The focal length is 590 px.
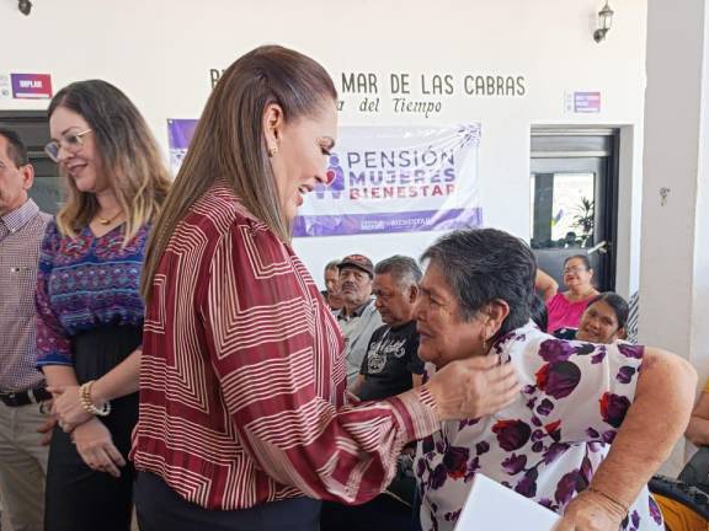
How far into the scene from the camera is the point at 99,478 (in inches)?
53.6

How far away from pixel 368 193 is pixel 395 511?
3.22m

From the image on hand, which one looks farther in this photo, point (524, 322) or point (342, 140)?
point (342, 140)

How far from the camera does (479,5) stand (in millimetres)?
4688

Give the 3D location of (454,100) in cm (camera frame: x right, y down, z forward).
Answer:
(81, -133, 476)

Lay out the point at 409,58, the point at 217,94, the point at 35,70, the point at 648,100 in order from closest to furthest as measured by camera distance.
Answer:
the point at 217,94 → the point at 648,100 → the point at 35,70 → the point at 409,58

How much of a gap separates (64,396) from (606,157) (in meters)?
5.11

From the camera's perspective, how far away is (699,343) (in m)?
2.32

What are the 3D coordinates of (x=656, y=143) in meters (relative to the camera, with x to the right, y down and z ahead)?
(1.22, -0.49, 2.36)

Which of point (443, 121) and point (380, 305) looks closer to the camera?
point (380, 305)

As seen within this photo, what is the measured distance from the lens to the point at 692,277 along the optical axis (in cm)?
226

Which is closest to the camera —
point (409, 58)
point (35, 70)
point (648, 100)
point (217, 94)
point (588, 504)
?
point (217, 94)

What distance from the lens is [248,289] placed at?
0.77m

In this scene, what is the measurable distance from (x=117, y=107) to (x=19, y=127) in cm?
313

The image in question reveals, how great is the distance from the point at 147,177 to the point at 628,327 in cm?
275

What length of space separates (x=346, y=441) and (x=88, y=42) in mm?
4054

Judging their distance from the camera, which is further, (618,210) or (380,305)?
(618,210)

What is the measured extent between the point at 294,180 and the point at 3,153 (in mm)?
1536

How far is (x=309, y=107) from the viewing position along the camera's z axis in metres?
0.88

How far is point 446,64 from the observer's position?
470 cm

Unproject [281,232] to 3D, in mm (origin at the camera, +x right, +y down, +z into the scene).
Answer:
(-105, -47, 858)

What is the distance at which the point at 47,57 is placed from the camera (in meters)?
3.94

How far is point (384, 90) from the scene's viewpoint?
4604 millimetres
